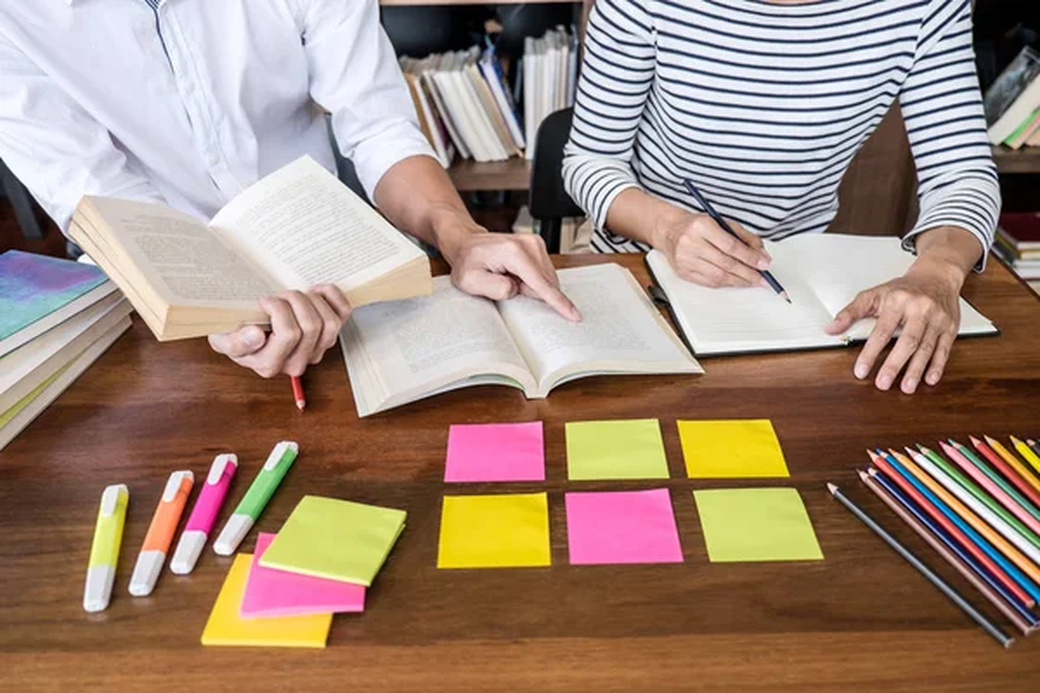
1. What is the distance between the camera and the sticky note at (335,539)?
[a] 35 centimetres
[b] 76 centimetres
[b] 76 centimetres
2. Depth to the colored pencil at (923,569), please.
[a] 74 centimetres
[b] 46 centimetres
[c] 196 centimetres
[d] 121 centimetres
[a] 74 centimetres
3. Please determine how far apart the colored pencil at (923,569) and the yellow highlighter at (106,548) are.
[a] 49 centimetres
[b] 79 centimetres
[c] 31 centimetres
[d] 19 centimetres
[a] 49 centimetres
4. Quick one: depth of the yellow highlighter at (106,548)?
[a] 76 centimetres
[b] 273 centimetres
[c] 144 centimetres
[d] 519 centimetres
[a] 76 centimetres
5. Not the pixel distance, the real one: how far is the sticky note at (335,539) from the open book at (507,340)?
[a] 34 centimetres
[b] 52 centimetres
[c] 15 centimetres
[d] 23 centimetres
[d] 23 centimetres
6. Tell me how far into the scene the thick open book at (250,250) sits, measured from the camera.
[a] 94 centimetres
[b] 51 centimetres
[a] 94 centimetres
